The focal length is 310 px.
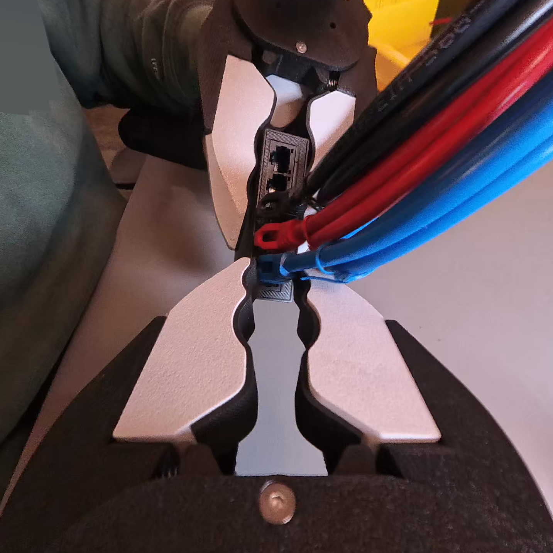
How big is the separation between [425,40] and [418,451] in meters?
0.555

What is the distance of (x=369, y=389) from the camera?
0.235ft

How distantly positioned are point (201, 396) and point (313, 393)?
2.6 centimetres

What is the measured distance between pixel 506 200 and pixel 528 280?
8.5cm

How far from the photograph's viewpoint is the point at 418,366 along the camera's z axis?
78mm

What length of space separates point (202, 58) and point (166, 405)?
15.6cm

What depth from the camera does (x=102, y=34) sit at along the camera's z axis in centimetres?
29.9

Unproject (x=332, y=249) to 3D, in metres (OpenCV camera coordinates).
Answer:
(0.017, -0.007, 0.092)

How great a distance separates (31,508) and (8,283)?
18.1 centimetres

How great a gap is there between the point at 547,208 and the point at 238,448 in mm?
318

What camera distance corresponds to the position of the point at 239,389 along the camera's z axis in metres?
0.072

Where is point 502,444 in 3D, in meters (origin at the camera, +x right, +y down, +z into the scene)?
(0.045, 0.034, 0.060)

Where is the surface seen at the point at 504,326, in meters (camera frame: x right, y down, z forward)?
(0.161, 0.036, 0.216)

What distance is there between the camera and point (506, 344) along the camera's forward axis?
20.9 cm

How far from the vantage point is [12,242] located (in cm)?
18.7

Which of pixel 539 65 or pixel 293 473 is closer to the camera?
pixel 539 65

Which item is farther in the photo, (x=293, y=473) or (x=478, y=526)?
(x=293, y=473)

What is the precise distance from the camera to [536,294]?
228mm

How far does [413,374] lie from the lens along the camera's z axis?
75 mm

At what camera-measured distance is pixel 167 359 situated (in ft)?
0.262
